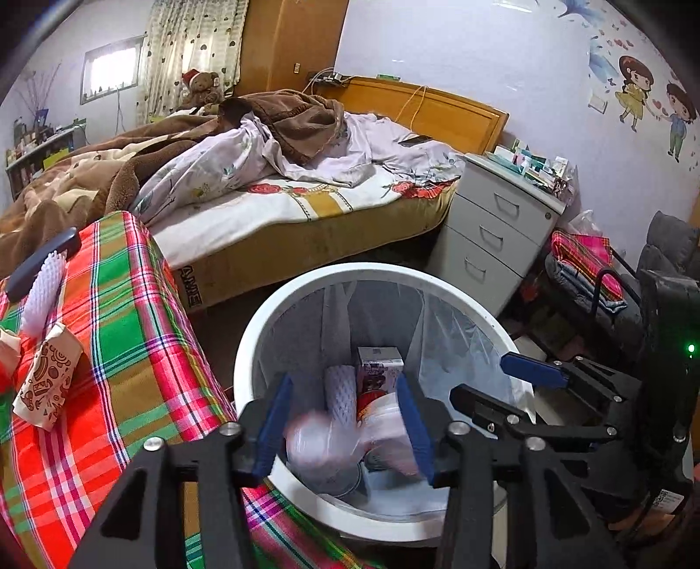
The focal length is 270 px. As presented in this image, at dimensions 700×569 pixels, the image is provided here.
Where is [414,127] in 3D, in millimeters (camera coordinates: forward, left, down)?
(1165, -359, -953)

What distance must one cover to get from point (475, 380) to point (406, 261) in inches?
36.97

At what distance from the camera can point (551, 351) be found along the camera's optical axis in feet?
2.924

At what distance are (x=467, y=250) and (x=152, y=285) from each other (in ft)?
3.207

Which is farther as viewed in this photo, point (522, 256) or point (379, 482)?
point (522, 256)

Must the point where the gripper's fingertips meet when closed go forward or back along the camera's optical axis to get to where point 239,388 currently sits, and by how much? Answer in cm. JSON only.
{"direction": "forward", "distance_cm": 2.0}

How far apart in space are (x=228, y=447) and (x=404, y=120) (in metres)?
1.587

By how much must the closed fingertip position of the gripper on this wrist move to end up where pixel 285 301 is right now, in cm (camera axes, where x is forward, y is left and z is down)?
(8.1, 4.8, -3.9)

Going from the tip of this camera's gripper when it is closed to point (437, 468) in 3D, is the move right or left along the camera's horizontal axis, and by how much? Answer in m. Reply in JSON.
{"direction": "right", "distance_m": 0.026}

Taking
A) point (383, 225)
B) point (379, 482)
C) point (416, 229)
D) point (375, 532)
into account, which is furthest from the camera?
point (416, 229)

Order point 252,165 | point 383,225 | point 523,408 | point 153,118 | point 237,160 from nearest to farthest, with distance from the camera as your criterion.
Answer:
1. point 523,408
2. point 237,160
3. point 252,165
4. point 383,225
5. point 153,118

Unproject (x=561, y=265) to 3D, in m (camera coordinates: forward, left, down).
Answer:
(0.532, -0.559, -0.109)

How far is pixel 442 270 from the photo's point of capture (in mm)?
1039

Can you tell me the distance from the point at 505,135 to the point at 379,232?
35.77 inches

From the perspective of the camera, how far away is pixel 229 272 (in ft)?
1.705

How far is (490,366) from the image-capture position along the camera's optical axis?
229mm

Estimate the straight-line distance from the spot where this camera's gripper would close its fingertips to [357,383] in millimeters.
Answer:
178

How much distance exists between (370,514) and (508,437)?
0.276 ft

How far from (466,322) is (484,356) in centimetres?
3.9

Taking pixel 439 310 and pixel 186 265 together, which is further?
pixel 186 265

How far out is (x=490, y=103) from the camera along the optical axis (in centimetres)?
89.3

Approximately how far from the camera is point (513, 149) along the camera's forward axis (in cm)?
89.6

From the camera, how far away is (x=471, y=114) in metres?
0.930

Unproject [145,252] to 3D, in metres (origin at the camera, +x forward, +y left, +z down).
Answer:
(0.238, 0.229, -0.061)

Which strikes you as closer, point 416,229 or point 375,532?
point 375,532

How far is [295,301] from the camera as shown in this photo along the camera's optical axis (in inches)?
8.79

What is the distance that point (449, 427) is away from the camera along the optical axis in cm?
7.5
